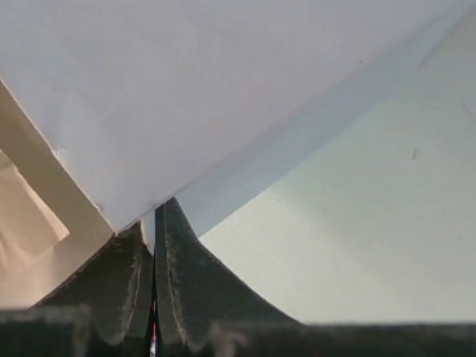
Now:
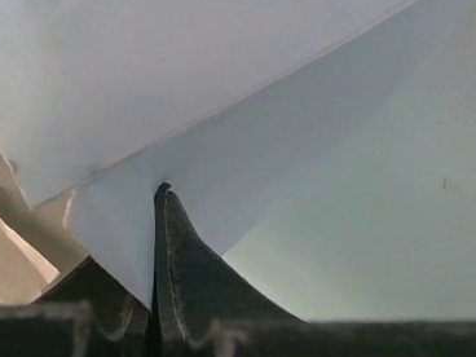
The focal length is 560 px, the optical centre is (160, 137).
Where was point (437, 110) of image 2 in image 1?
[418, 88]
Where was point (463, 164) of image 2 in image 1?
[434, 138]
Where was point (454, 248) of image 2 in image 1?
[415, 208]
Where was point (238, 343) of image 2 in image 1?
on the gripper
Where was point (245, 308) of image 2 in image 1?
on the gripper
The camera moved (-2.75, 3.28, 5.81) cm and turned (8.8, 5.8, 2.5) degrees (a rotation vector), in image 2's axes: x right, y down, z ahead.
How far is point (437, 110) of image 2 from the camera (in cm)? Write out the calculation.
Same point in image 1: (418, 88)
Lens distortion: small
Corrected for the turn = (418, 88) rotated by (-8.8, -5.8, -2.5) degrees = (351, 165)
Parallax in x = 351 - 437 = -86 px
Pixels from centre = 351 - 160 = 191 px
Depth = (focal length · move right - pixels from centre · move ahead) / parallax = (560 · (-2.75) - 191 · 5.81) / (-86) = (-1540 - 1109.71) / (-86) = -2649.71 / (-86) = 30.8 cm
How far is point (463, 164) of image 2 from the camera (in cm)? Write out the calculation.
Same point in image 1: (434, 138)
Lens distortion: small
Corrected for the turn = (434, 138) rotated by (-8.8, -5.8, -2.5) degrees = (371, 212)
Parallax in x = 371 - 463 = -92 px
Pixels from centre = 371 - 160 = 211 px
Depth = (focal length · move right - pixels from centre · move ahead) / parallax = (560 · (-2.75) - 211 · 5.81) / (-92) = (-1540 - 1225.91) / (-92) = -2765.91 / (-92) = 30.1 cm
